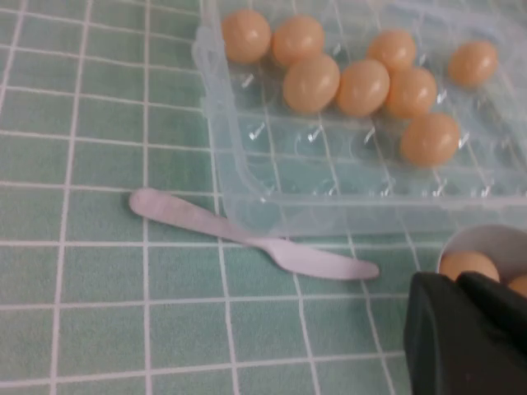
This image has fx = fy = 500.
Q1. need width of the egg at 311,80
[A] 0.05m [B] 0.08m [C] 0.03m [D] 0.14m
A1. A

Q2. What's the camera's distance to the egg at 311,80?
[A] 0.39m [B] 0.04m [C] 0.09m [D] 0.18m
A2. A

